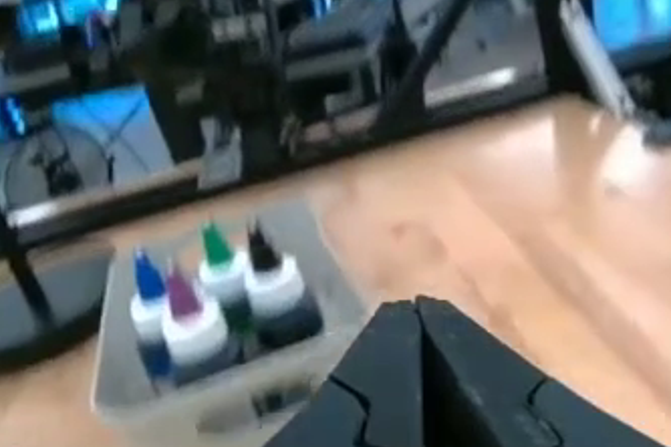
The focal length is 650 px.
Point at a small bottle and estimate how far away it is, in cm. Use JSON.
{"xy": [287, 313], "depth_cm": 31.2}
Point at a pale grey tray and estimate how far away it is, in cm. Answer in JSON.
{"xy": [210, 419], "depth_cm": 28.7}
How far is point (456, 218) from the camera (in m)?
0.54
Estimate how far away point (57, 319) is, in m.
0.51
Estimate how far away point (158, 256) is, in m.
0.45
